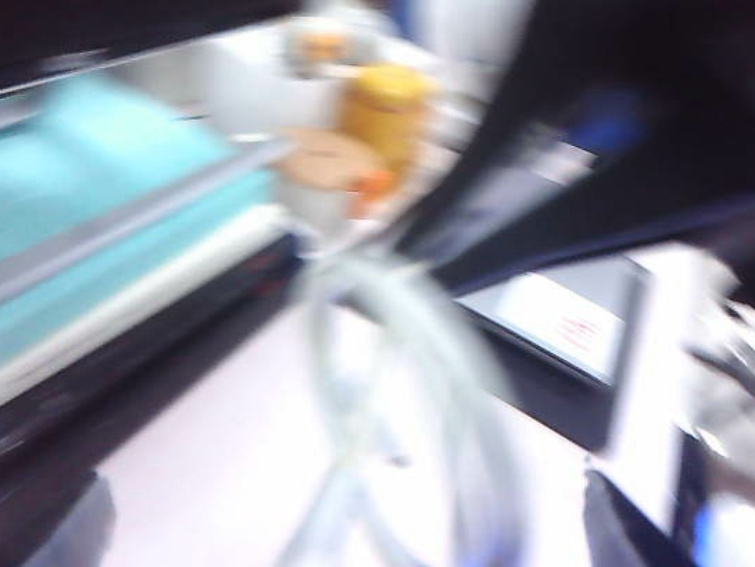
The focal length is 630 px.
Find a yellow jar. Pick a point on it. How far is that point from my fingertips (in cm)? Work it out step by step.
Where the fingertips would meet: at (341, 488), depth ≈ 9.5 cm
Yellow jar: at (386, 97), depth ≈ 59.5 cm
Forward = object depth - fingertip depth = 59.5 - 9.5 = 50.0 cm
Right of the fingertips ≈ -0.7 cm
Down from the fingertips ≈ -16.8 cm
Straight-line distance = √(forward² + right² + down²) = √(50.0² + (-0.7)² + (-16.8)²) = 52.8 cm
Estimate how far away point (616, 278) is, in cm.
65.3
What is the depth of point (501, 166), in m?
0.129
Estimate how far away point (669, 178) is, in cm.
11.5
